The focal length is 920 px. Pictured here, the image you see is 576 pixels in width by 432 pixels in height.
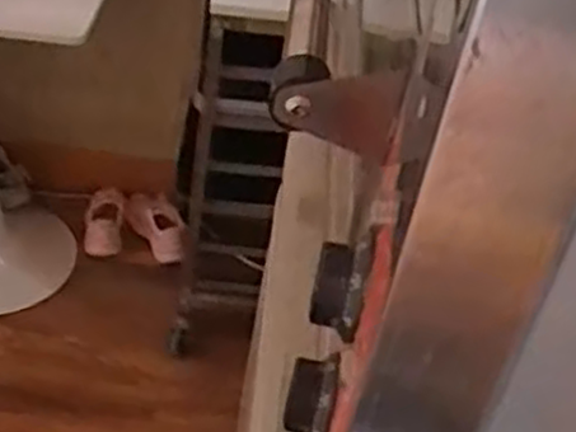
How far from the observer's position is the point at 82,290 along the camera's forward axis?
196.3 centimetres

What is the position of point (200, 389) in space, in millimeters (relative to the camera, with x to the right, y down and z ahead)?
(-177, 352, 1849)

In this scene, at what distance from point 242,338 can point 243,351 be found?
27mm

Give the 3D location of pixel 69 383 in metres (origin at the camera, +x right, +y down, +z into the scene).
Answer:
(-0.452, 0.346, 1.853)

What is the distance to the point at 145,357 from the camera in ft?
6.192

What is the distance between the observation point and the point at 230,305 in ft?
5.994

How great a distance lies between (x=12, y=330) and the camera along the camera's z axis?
187.2 cm

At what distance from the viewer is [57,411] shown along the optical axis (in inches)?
71.00

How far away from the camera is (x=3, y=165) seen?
2.153m

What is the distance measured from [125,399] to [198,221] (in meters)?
0.396

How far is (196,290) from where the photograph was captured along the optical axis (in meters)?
1.873

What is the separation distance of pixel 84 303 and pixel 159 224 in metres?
0.264

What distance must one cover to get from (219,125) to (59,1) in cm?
35.6

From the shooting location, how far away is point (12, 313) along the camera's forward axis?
6.179 ft

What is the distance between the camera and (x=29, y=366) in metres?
1.852

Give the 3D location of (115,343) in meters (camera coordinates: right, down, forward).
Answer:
(-0.364, 0.269, 1.906)

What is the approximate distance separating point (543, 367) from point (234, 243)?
1408 millimetres
